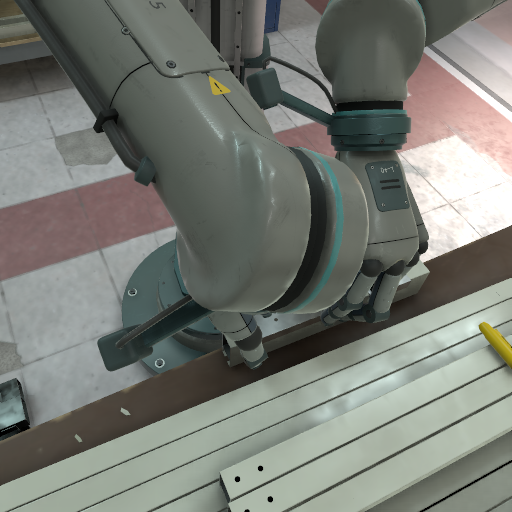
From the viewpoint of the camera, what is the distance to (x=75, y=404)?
1.249 meters

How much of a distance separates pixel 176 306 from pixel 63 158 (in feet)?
5.738

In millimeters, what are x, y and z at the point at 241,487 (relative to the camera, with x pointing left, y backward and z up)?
(10, -319, -153)

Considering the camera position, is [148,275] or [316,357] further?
[148,275]

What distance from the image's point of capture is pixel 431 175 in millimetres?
1883

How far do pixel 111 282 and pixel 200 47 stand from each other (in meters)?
1.343

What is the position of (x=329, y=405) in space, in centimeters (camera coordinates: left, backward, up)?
(-6.1, -39.8, -12.4)

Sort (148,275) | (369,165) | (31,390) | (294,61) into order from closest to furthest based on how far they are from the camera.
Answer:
1. (369,165)
2. (31,390)
3. (148,275)
4. (294,61)

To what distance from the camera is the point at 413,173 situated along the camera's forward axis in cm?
188.3

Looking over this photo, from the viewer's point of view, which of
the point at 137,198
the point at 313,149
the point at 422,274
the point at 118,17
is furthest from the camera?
the point at 313,149

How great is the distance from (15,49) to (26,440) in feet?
6.178

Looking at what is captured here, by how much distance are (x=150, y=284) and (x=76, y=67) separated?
1249mm

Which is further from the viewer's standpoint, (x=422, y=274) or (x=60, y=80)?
(x=60, y=80)

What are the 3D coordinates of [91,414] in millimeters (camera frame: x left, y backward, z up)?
(144, -421, -138)

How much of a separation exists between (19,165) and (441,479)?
5.897ft

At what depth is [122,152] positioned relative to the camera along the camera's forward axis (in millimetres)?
211

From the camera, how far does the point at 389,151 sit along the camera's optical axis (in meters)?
0.385

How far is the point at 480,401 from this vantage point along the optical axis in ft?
1.203

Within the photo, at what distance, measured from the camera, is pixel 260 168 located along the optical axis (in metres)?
0.185

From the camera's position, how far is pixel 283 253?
7.32 inches

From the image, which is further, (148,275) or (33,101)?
(33,101)

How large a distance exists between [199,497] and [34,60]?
232.7 centimetres

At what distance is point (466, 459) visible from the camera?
0.379m
